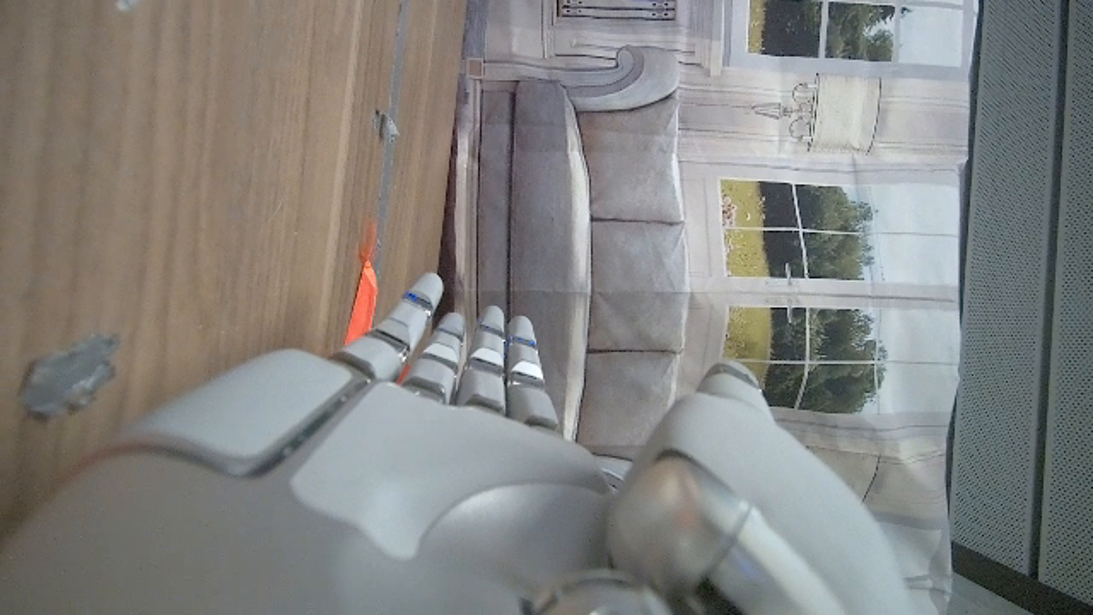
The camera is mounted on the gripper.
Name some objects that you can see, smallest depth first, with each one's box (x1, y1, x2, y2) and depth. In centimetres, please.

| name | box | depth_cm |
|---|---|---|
| orange plastic piece | [345, 220, 377, 345] | 29.3 |
| printed room backdrop | [466, 0, 977, 613] | 63.3 |

